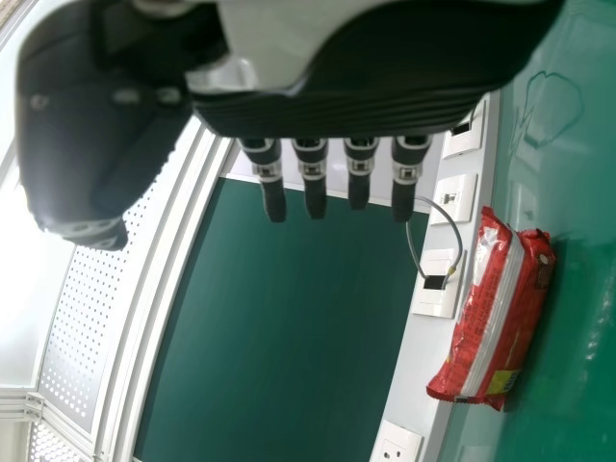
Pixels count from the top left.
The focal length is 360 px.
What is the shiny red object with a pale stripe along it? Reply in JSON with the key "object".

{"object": "packet"}

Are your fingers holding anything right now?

No, your fingers aren't holding anything.

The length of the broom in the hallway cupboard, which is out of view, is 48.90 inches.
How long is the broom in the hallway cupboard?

48.90 inches

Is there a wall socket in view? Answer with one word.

Yes

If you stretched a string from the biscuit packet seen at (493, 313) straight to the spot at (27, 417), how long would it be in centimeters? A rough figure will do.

112 cm

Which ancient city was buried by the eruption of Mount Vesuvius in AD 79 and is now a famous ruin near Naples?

Pompeii was buried by the eruption of Mount Vesuvius in AD 79.

